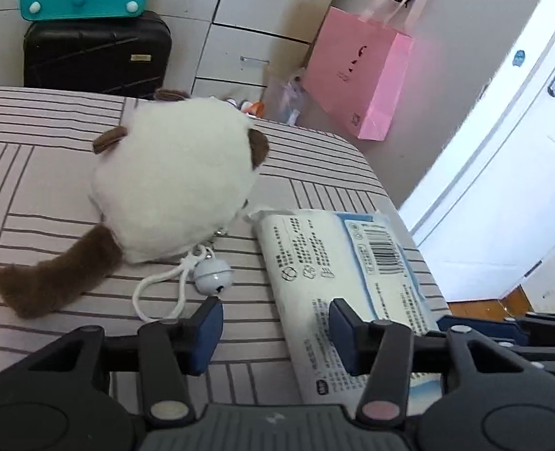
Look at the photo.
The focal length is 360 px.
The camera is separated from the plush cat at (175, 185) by 6 in.
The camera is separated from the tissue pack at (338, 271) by 8 in.
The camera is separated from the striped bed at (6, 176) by 7 in.
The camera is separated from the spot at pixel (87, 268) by 6 in.
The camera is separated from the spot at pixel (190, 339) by 4 in.
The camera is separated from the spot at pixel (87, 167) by 8 in.
